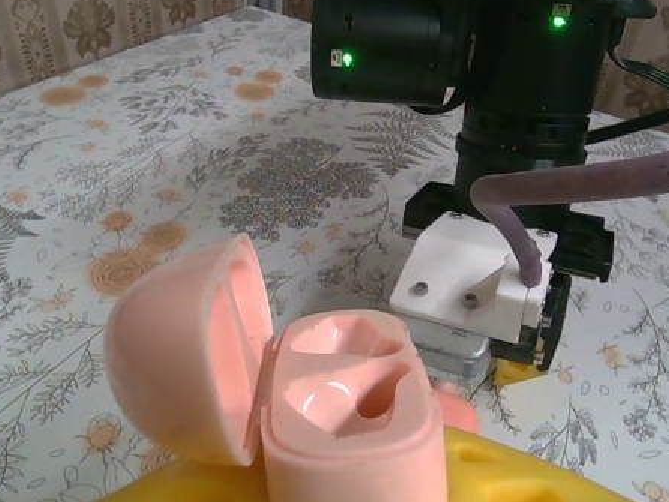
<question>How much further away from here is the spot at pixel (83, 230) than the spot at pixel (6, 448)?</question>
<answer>5.0 in</answer>
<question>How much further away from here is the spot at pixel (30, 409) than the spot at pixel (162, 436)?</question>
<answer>9.0 in</answer>
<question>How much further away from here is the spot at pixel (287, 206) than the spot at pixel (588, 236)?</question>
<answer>6.8 in</answer>
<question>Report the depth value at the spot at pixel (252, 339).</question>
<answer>3.3 in</answer>
